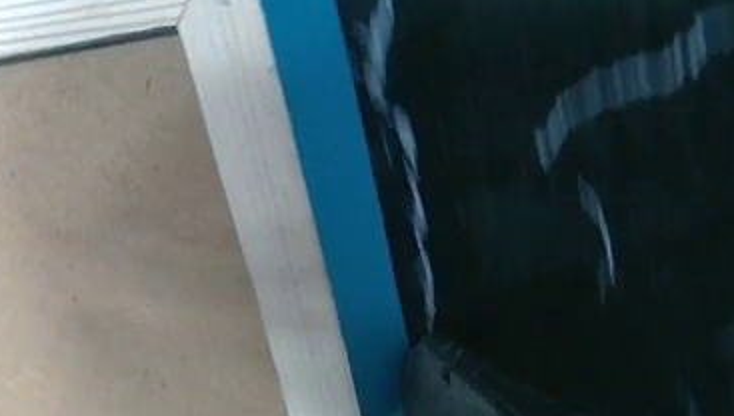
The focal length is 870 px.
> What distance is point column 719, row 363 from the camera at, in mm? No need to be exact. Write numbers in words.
One hundred thirty-two millimetres.
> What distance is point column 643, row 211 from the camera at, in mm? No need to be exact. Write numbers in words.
One hundred twenty-seven millimetres.
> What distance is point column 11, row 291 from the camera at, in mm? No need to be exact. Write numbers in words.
One hundred eighty-eight millimetres.
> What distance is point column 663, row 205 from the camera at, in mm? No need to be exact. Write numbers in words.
One hundred twenty-five millimetres.
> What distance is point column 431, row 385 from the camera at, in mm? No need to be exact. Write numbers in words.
One hundred thirty-three millimetres.
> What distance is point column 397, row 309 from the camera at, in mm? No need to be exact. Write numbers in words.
One hundred forty-six millimetres.
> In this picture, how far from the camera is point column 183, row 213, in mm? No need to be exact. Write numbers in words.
One hundred fifty-three millimetres.
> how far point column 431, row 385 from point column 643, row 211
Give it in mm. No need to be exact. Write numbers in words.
Thirty-eight millimetres.
